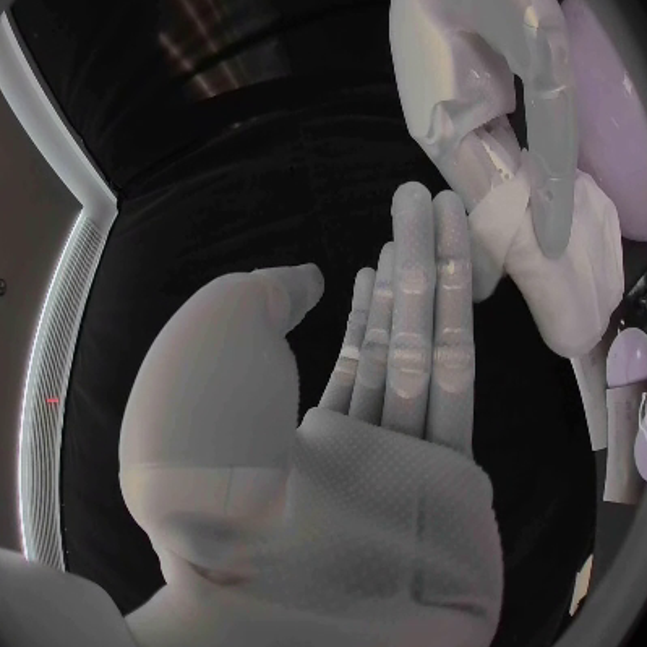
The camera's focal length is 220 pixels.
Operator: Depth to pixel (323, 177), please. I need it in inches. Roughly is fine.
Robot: 28 inches
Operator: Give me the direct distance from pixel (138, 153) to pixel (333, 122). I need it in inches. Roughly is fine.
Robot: 39 inches
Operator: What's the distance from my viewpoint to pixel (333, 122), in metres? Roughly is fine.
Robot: 0.80 metres
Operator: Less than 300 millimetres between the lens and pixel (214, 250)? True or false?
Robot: false
